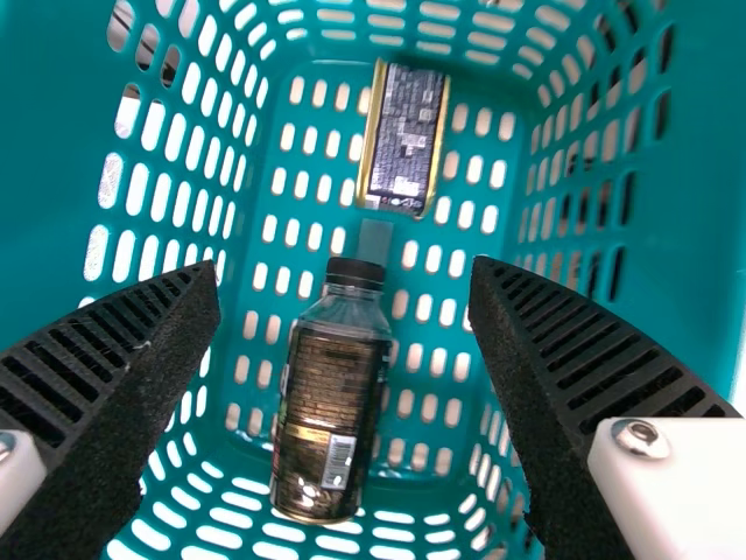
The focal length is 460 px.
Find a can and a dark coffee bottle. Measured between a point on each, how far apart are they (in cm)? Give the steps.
Can: at (401, 140), depth ≈ 29.9 cm
Dark coffee bottle: at (331, 401), depth ≈ 27.7 cm
Gap across the image ≈ 17.1 cm
Depth gap = 29.9 − 27.7 = 2.2 cm
Total distance = √(gap across the image² + depth gap²) = √(17.1² + 2.2²) = 17.2 cm
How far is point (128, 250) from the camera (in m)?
0.232
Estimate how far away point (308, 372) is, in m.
0.279
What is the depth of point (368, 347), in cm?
28.1
